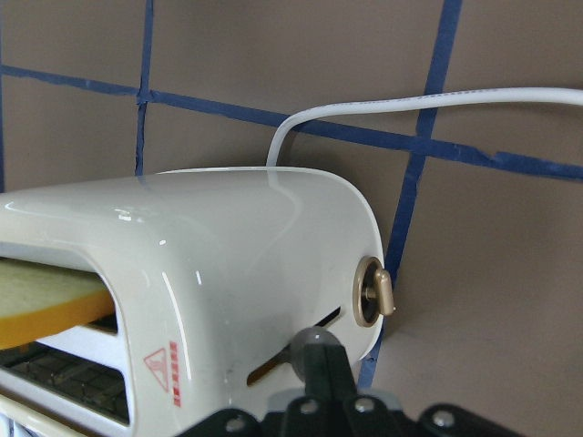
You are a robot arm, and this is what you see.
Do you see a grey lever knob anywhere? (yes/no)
yes
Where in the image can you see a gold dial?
(373, 291)
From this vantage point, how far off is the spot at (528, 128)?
22.1 cm
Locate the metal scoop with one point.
I can't answer that: there isn't a metal scoop in the photo.
